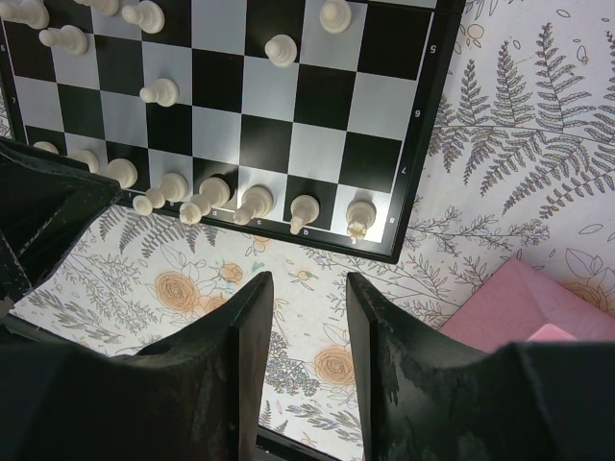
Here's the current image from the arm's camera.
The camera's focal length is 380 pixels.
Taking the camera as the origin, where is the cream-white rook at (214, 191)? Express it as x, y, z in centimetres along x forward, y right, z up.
(23.6, -6.1, 2.7)
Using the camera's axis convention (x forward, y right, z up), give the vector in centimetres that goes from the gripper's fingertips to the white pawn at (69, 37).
(6.6, -13.8, 13.3)
